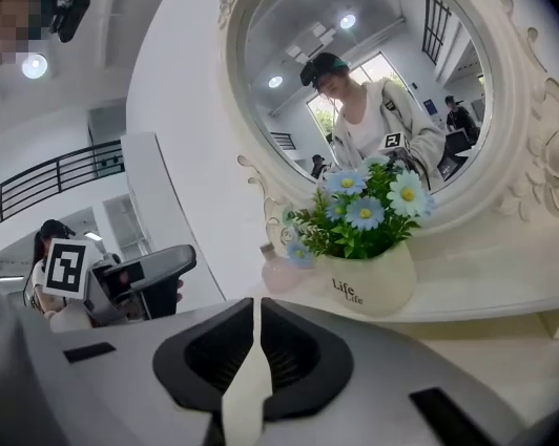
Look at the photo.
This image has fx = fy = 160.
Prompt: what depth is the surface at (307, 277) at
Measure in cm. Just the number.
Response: 32.2

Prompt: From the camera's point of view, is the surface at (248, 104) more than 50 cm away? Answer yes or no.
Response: no

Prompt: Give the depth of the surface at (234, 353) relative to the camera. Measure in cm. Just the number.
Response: 7.7

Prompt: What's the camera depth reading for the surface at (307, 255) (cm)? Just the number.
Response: 18.8

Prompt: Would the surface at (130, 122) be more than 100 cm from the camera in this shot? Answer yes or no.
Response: yes

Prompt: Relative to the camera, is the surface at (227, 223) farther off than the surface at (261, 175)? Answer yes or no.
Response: yes

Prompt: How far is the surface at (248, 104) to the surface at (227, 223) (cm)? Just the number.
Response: 40.2

